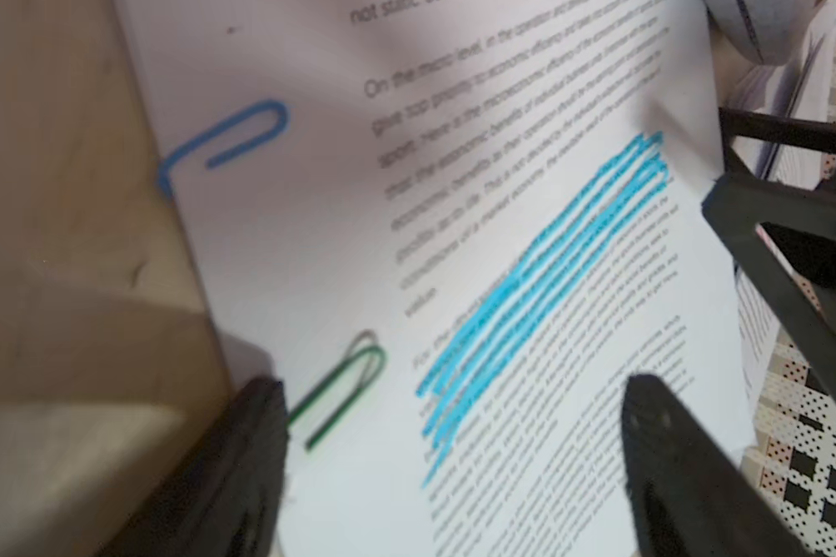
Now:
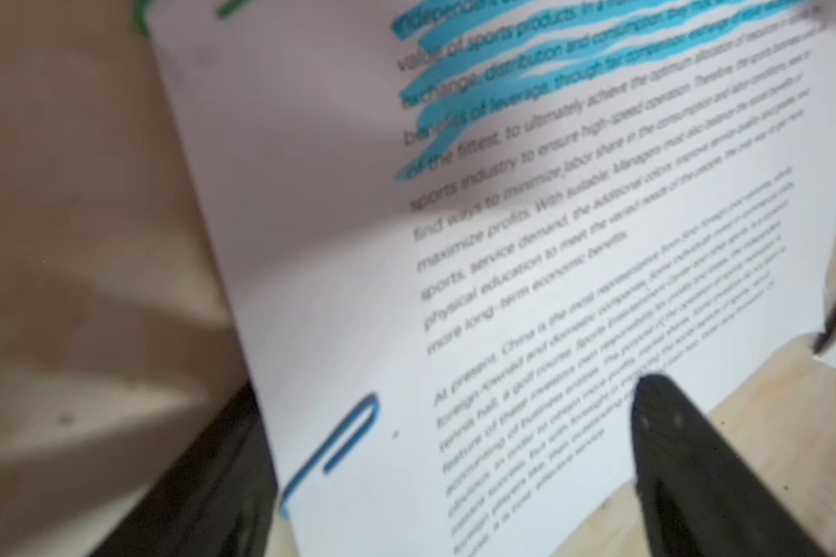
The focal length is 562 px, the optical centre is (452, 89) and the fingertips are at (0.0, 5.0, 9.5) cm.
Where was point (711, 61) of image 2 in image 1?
[596, 273]
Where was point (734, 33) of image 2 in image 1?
[609, 246]
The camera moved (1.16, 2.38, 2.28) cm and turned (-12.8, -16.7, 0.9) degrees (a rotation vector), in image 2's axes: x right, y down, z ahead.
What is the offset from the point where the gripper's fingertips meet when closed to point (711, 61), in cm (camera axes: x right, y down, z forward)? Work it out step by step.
Match in image 1: (596, 273)
Lens distortion: small, but non-square pixels can throw off triangulation
Depth by eye ≈ 14.0 cm
Right of the camera = (x - centre x) * depth / focal length = (711 - 452) * 14.0 / 562 = 6.5 cm
Down from the camera = (y - centre y) * depth / focal length = (61 - 89) * 14.0 / 562 = -0.7 cm
Offset = (right, down, depth) - fingertips = (6.5, -0.7, 14.0) - (0.0, 5.0, 9.5) = (6.5, -5.7, 4.5) cm
Is that point where the fingertips would close? no
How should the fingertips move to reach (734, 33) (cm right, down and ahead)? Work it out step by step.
Match in image 1: (609, 246)
Lens distortion: small, but non-square pixels can throw off triangulation
Depth by eye ≈ 14.2 cm
Right of the camera = (x - centre x) * depth / focal length = (734 - 452) * 14.2 / 562 = 7.1 cm
Down from the camera = (y - centre y) * depth / focal length = (33 - 89) * 14.2 / 562 = -1.4 cm
Offset = (right, down, depth) - fingertips = (7.1, -1.4, 14.2) - (0.0, 5.0, 9.5) = (7.1, -6.4, 4.7) cm
Is that point where the fingertips would close? no
